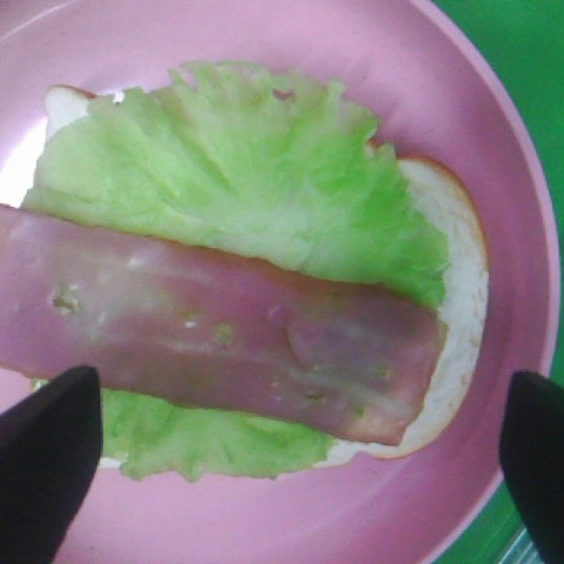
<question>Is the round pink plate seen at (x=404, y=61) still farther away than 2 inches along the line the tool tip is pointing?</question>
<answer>yes</answer>
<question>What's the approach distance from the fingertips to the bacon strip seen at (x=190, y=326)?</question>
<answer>Approx. 1.5 inches.</answer>
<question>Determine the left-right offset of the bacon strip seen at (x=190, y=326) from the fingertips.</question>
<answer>1.2 inches to the left, roughly.</answer>
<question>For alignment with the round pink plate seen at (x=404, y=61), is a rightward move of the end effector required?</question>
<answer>yes</answer>
